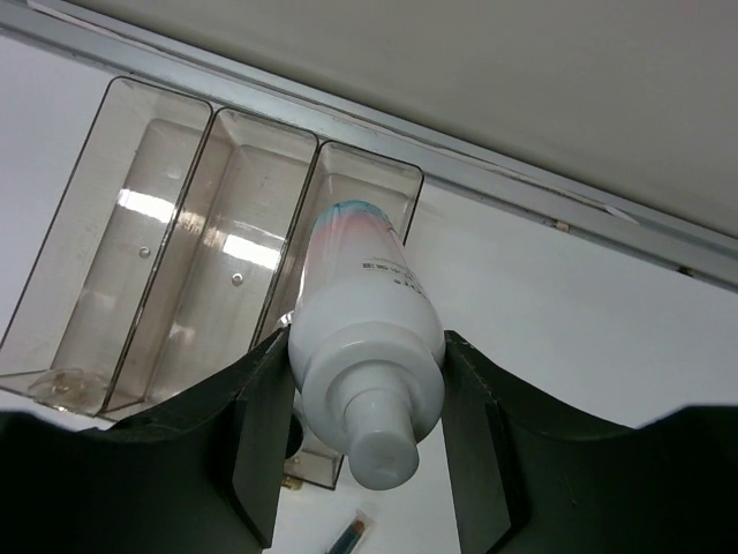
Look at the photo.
Between point (412, 456) and point (250, 328), the lens is nearest to point (412, 456).
In camera coordinates, point (216, 136) has a depth of 337 millimetres.
In the real scene, point (412, 456) and point (411, 174) are separated by 272 millimetres, point to point.
Measured from the camera, point (588, 329) is 372 millimetres away.
Ranking point (411, 174) and point (224, 395) by depth, the farther comes out as point (411, 174).
